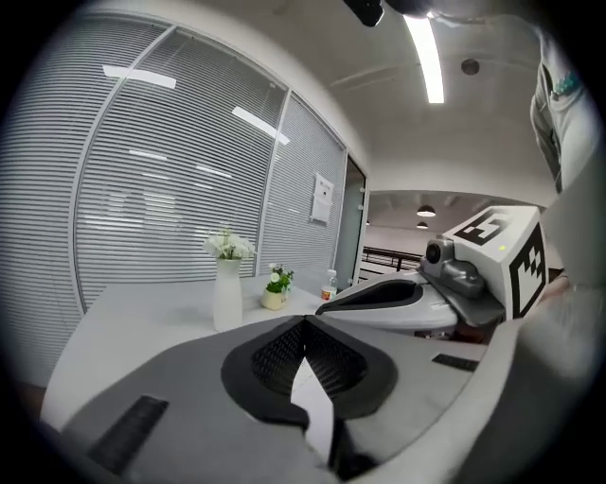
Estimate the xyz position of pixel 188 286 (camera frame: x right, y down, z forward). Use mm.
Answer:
(-616, 239, 625)

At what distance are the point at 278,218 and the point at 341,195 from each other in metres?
1.087

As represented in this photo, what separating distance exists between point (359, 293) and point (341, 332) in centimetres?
6.2

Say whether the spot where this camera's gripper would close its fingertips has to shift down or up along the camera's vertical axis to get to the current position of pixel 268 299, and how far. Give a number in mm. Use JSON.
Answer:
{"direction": "down", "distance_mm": 192}

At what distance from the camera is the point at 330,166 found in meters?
1.598

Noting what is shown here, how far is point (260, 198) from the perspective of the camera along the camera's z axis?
98.3 centimetres

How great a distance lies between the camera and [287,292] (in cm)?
61.9

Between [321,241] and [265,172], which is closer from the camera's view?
[265,172]

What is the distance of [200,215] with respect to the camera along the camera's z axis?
704mm

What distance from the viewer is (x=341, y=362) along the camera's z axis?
2.37 inches

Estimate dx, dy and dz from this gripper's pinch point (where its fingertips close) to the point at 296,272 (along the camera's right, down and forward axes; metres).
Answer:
(-0.076, 0.243, 1.261)

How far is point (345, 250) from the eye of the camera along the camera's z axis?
8.616 feet

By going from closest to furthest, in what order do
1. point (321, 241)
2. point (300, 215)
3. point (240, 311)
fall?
point (240, 311), point (300, 215), point (321, 241)

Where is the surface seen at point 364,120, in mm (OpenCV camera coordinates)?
(1194, -2428, 2183)

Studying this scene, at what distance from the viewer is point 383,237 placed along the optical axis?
16.094 feet

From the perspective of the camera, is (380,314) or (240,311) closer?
(380,314)

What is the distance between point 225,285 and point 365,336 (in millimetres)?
414

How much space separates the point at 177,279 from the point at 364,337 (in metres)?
0.950

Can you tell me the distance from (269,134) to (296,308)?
120.7 centimetres

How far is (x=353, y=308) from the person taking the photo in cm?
10.4

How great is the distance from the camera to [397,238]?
15.169 ft

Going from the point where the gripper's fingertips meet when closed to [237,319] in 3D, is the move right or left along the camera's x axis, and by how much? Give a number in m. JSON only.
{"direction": "left", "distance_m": 0.219}

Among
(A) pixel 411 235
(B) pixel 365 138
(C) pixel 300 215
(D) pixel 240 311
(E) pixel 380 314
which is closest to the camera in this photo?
(E) pixel 380 314

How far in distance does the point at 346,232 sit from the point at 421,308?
2.667m

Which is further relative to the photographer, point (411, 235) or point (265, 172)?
point (411, 235)

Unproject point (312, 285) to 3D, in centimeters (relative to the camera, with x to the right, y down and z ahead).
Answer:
(10.5, 50.3, 159.9)

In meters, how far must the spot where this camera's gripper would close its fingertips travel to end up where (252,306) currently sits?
0.571
